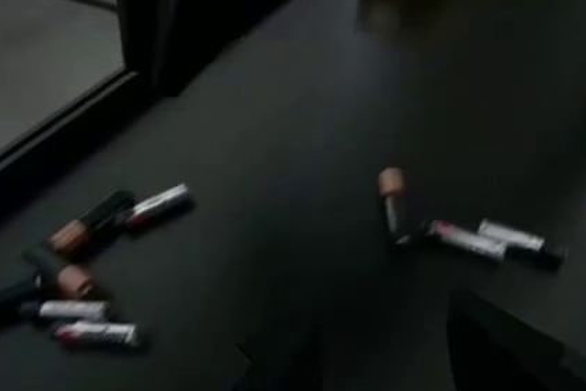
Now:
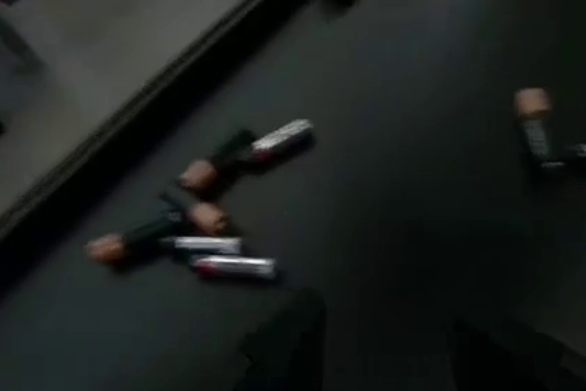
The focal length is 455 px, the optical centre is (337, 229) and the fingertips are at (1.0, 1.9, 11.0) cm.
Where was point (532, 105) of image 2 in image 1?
[390, 185]
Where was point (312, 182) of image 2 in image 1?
[187, 247]
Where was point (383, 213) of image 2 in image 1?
[254, 280]
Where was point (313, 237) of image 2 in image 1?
[184, 303]
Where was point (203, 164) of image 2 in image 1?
[75, 226]
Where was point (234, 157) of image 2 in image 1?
[109, 220]
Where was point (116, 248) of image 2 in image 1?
out of view
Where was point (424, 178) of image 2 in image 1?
[294, 247]
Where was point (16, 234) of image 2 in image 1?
out of view
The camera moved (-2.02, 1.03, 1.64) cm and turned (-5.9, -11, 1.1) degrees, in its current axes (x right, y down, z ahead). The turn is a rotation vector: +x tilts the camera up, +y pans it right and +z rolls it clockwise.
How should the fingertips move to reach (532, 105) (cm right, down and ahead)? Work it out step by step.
Match in image 1: (390, 185)
Lens distortion: small
Without the rotation = (390, 185) rotated by (5.9, 11, -1.1) degrees = (482, 132)
Parallax in x = 482 − 532 = -50 px
Pixels from centre = 482 − 337 = 145 px
Depth = (focal length × move right − pixels from centre × move ahead) ÷ parallax = (455 × (-2.02) − 145 × 1.64) ÷ (-50) = (-919.1 − 237.8) ÷ (-50) = -1156.9 ÷ (-50) = 23.1 cm
Right of the camera = (x − centre x) × depth ÷ focal length = (532 − 337) × 23.1 ÷ 455 = 9.9 cm
Down from the camera = (y − centre y) × depth ÷ focal length = (105 − 229) × 23.1 ÷ 455 = -6.3 cm
Offset = (right, down, depth) − fingertips = (9.9, -6.3, 23.1) − (1.0, 1.9, 11.0) = (8.9, -8.2, 12.1) cm
Between the fingers? no
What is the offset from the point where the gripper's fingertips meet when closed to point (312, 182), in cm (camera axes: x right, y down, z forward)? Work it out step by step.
Match in image 1: (187, 247)
Lens distortion: small
Without the rotation = (187, 247) rotated by (5.9, 11, -1.1) degrees = (279, 202)
Parallax in x = 279 − 312 = -33 px
Pixels from centre = 279 − 337 = -58 px
Depth = (focal length × move right − pixels from centre × move ahead) ÷ parallax = (455 × (-2.02) − (-58) × 1.64) ÷ (-33) = (-919.1 − (-95.12)) ÷ (-33) = -823.98 ÷ (-33) = 25.0 cm
Right of the camera = (x − centre x) × depth ÷ focal length = (312 − 337) × 25.0 ÷ 455 = -1.4 cm
Down from the camera = (y − centre y) × depth ÷ focal length = (182 − 229) × 25.0 ÷ 455 = -2.6 cm
Offset = (right, down, depth) − fingertips = (-1.4, -2.6, 25.0) − (1.0, 1.9, 11.0) = (-2.4, -4.5, 14.0) cm
Between the fingers? no
